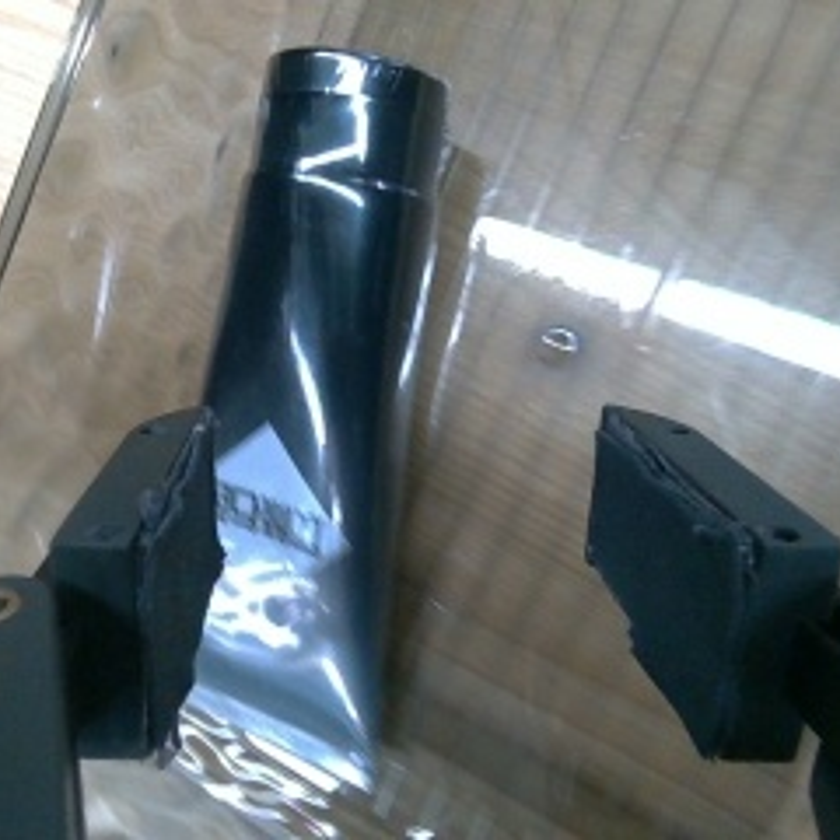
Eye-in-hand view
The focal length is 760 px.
What's the depth of the black tube in this frame? Use inches.

6 in

check: width of the black tube < 0.88 in? Answer yes or no.

no

Actual length of the black tube, please. Use inches.

6 in

